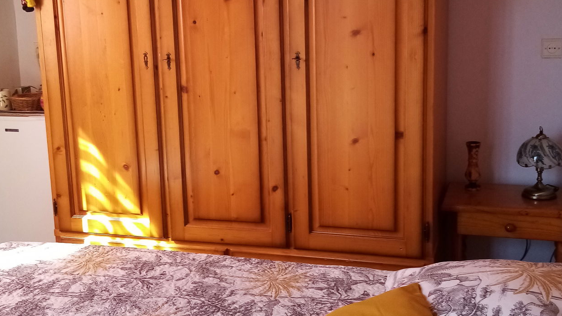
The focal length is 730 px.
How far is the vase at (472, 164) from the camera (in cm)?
304.4
